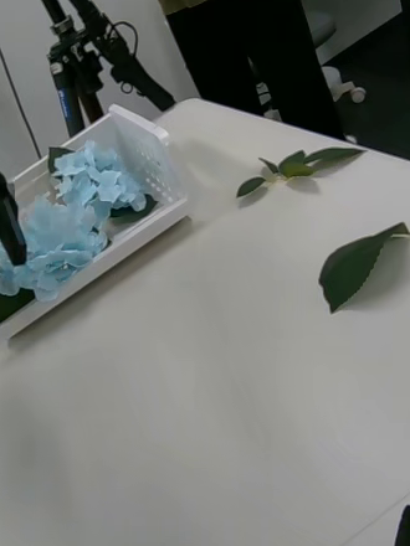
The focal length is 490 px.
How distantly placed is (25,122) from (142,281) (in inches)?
68.98

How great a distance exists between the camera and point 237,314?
494 mm

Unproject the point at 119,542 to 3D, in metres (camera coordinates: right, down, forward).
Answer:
(-0.065, 0.207, 0.364)

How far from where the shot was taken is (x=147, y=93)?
1014 mm

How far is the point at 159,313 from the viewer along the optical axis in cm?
54.9

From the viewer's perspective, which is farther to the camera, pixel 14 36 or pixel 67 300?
pixel 14 36

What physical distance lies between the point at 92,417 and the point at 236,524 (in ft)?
0.629

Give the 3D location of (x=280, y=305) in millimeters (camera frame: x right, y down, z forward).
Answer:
(72, 32, 478)

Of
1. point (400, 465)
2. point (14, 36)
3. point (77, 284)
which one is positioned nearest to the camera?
point (400, 465)

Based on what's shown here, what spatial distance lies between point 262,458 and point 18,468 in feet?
0.830

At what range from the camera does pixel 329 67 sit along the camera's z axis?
7.830 ft

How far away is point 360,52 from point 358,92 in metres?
0.509

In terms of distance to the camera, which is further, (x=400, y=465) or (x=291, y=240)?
(x=291, y=240)

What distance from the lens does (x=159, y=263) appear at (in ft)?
2.039

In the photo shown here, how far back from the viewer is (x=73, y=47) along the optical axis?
0.997 meters

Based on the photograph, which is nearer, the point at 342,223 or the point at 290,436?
the point at 290,436

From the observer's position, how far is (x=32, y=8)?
1.905m

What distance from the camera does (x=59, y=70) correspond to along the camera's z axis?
1.005m

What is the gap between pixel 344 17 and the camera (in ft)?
8.217

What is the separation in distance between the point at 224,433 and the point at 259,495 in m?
0.062

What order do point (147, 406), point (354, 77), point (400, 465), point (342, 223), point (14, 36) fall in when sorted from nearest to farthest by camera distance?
1. point (400, 465)
2. point (147, 406)
3. point (342, 223)
4. point (14, 36)
5. point (354, 77)

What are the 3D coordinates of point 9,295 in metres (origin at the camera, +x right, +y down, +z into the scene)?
(-0.252, 0.030, 0.612)

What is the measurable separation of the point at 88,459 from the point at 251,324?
0.198 meters
